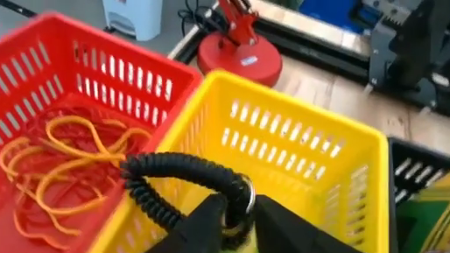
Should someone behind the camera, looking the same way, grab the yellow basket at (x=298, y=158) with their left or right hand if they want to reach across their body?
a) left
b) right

a

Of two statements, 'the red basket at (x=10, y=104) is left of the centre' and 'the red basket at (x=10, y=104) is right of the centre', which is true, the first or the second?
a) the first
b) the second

a

